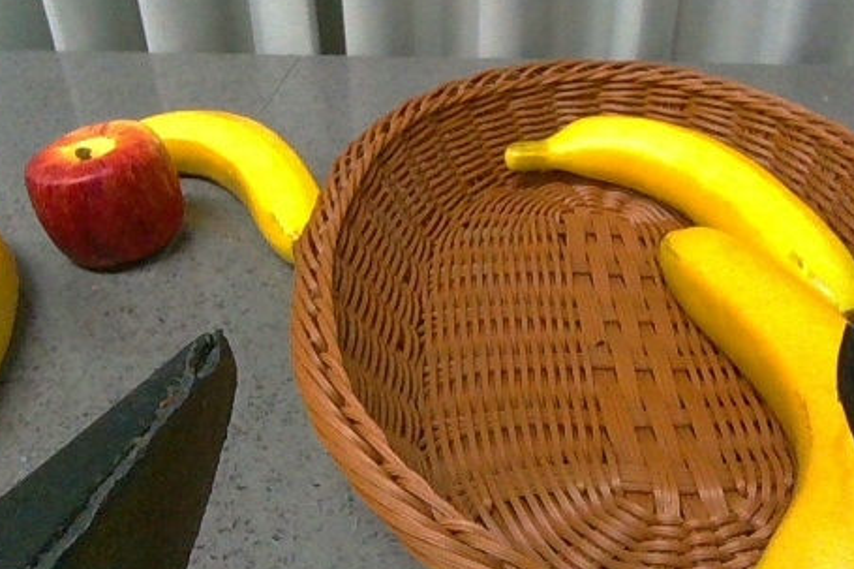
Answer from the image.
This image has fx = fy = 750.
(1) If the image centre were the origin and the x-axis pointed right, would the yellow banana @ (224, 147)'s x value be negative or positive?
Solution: Negative.
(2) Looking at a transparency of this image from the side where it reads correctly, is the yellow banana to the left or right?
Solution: Left.
